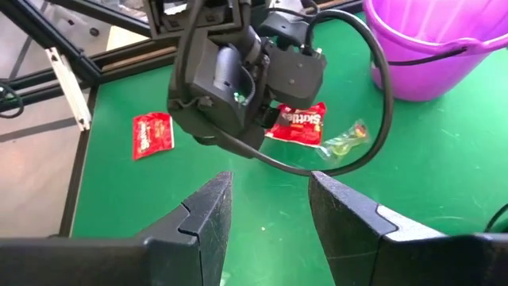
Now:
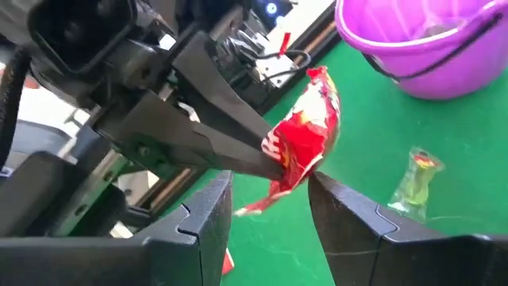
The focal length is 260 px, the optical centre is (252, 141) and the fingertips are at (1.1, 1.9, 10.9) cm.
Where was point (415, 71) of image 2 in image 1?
[394, 59]
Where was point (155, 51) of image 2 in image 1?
out of view
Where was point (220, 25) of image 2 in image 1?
out of view
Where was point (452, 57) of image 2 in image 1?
[422, 62]
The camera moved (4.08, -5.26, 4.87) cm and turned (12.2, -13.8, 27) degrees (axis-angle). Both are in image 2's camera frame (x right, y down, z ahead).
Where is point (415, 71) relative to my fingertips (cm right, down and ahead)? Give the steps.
Same point in image 1: (394, 59)
Lens distortion: small
Without the rotation = (394, 59) rotated by (-12.2, 13.8, -27) degrees = (424, 34)
Shift in y = 34 − 71 = -37 px
Pixels from centre = 34 − 141 = -107 px
Depth = (focal length × move down − pixels from centre × move ahead) / shift = (260 × (-5.26) − (-107) × 4.87) / (-37) = (-1367.6 − (-521.09)) / (-37) = -846.51 / (-37) = 22.9 cm
Right of the camera ≈ 14.6 cm
Down from the camera ≈ -6.3 cm
Offset = (right, down, depth) − fingertips = (14.6, -6.3, 22.9) − (1.1, 1.9, 10.9) = (13.5, -8.2, 12.0) cm
Between the fingers? no
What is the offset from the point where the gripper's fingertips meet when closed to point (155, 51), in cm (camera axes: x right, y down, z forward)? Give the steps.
Same point in image 1: out of view, so can't triangulate
Depth ≈ 12.8 cm
Right of the camera = (x − centre x) × depth / focal length = (155 − 252) × 12.8 / 260 = -4.8 cm
Down from the camera = (y − centre y) × depth / focal length = (51 − 141) × 12.8 / 260 = -4.4 cm
Offset = (right, down, depth) − fingertips = (-4.8, -4.4, 12.8) − (1.1, 1.9, 10.9) = (-5.9, -6.3, 1.9) cm
Between the fingers? no
